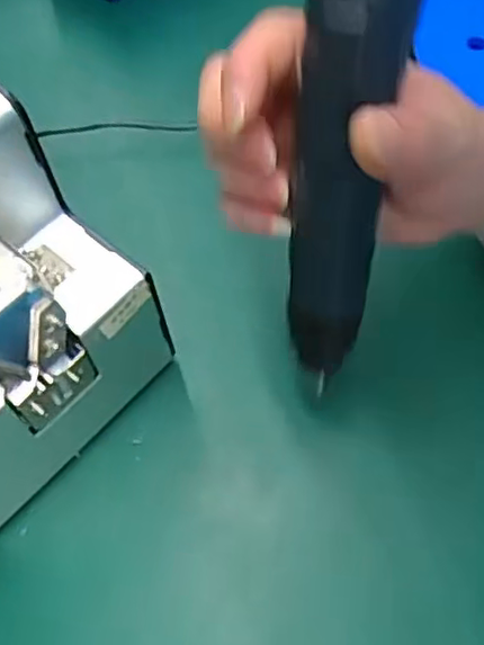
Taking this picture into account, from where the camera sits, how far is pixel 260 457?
0.335 meters

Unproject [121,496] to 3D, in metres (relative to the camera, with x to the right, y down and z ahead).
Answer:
(-0.056, 0.081, 0.332)

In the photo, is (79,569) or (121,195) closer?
(79,569)

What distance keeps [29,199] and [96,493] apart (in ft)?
0.455

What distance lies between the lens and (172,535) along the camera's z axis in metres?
0.326

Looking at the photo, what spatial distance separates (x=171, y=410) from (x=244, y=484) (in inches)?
2.06

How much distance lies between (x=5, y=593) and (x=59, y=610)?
0.081 ft

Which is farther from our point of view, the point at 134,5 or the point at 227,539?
the point at 134,5

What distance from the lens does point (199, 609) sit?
12.40 inches

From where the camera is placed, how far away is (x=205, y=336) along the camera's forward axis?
37.3 centimetres

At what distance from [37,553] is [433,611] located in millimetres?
174

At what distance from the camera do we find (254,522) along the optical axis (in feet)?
1.068

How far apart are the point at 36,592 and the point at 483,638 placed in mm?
191

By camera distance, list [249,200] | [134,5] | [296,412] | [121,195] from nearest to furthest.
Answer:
[249,200]
[296,412]
[121,195]
[134,5]

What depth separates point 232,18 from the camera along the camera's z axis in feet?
1.793

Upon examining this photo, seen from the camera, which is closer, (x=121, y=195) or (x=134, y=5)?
(x=121, y=195)

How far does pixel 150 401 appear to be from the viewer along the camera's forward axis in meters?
0.355

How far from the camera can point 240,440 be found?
34.0 centimetres

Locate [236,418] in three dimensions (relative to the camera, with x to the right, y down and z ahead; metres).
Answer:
(-0.003, 0.046, 0.346)

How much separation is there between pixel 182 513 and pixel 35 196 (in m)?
0.159

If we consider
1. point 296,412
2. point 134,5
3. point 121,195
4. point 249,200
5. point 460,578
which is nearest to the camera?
point 249,200

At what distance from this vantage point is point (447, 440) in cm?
33.7

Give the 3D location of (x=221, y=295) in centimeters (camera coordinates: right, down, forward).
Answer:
(-1.2, -1.5, 38.5)
